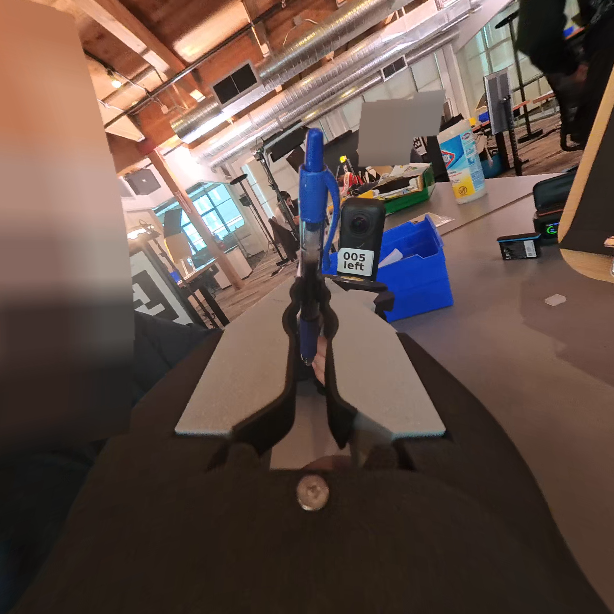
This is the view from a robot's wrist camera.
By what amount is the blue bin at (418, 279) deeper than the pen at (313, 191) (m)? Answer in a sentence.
It's 0.301 metres deeper.
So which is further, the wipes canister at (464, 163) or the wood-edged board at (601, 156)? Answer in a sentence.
The more distant is the wipes canister.
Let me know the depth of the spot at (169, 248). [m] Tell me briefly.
Roughly 2.309 metres from the viewpoint.
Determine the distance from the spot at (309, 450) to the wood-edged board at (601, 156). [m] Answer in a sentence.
I'd say 0.388 metres.
